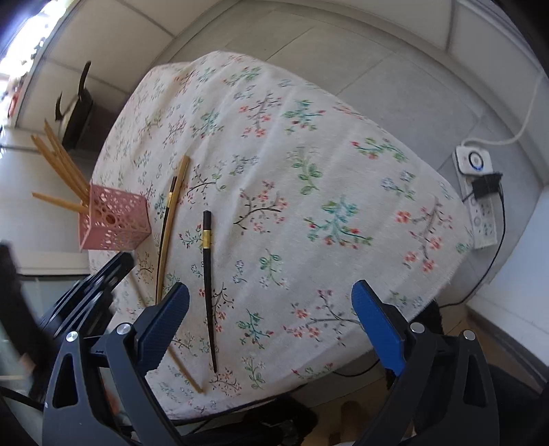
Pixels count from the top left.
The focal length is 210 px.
If you measured from the camera, would pixel x=306, y=211 or pixel x=228, y=122 be closer? Looks like pixel x=306, y=211.
Checking: how far is pixel x=235, y=306 from my camera right now (centimeters)? 20.7 centimetres from the camera.
From the camera, how far is pixel x=144, y=316 (centimeters)? It's roughly 7.7 centimetres from the lens.
Measured from the camera, is pixel x=422, y=240 farther than pixel x=130, y=185? Write 1 for yes and 0 for no. 0
Quick one: depth of pixel x=269, y=70 (centimeters)? It's about 21.5 centimetres away.
Based on this photo, what's the distance between pixel x=228, y=122 and pixel x=422, y=240 (centimeters)? My estimate is 23.7 centimetres.
